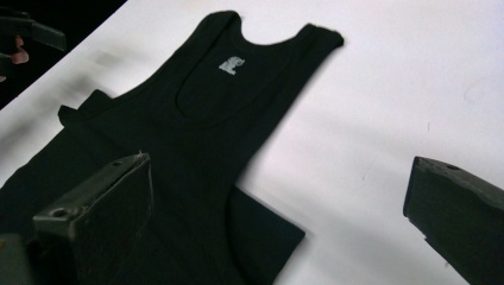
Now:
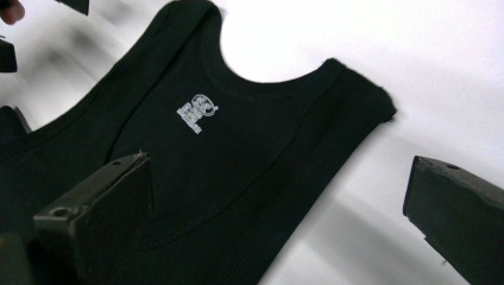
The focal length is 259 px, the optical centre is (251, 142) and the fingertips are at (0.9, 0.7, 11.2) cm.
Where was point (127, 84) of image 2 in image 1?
[184, 60]
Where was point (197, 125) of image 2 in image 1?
[233, 70]
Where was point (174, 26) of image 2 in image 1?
[211, 28]
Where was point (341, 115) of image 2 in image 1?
[314, 48]
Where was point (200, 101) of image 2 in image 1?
[233, 59]
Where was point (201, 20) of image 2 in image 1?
[228, 22]
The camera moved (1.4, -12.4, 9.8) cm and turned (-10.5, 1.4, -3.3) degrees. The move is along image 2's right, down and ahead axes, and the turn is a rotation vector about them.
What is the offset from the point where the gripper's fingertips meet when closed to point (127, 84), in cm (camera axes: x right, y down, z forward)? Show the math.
Same point in image 1: (184, 60)
Lens distortion: small
Without the rotation = (184, 60) rotated by (10.5, -1.4, 3.3) degrees = (178, -1)
Shift in y = -1 - 84 = -85 px
Pixels from centre = -1 - 142 = -143 px
Depth = (focal length * move down - pixels from centre * move ahead) / shift = (259 * (-12.4) - (-143) * 9.8) / (-85) = (-3211.6 - (-1401.4)) / (-85) = -1810.2 / (-85) = 21.3 cm
Right of the camera = (x - centre x) * depth / focal length = (127 - 251) * 21.3 / 259 = -10.2 cm
Down from the camera = (y - centre y) * depth / focal length = (84 - 142) * 21.3 / 259 = -4.8 cm
From the fingertips = (right, down, depth) - fingertips = (-10.2, -4.8, 21.3) - (0.9, 0.7, 11.2) = (-11.1, -5.5, 10.1) cm
Is that point where the fingertips would close? no
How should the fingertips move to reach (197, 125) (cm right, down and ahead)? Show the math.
Same point in image 1: (233, 70)
Lens distortion: small
Without the rotation = (233, 70) rotated by (10.5, -1.4, 3.3) degrees = (231, 14)
Shift in y = 14 - 125 = -111 px
Pixels from centre = 14 - 142 = -128 px
Depth = (focal length * move down - pixels from centre * move ahead) / shift = (259 * (-12.4) - (-128) * 9.8) / (-111) = (-3211.6 - (-1254.4)) / (-111) = -1957.2 / (-111) = 17.6 cm
Right of the camera = (x - centre x) * depth / focal length = (197 - 251) * 17.6 / 259 = -3.7 cm
Down from the camera = (y - centre y) * depth / focal length = (125 - 142) * 17.6 / 259 = -1.2 cm
From the fingertips = (right, down, depth) - fingertips = (-3.7, -1.2, 17.6) - (0.9, 0.7, 11.2) = (-4.6, -1.9, 6.4) cm
Is that point where the fingertips would close? no
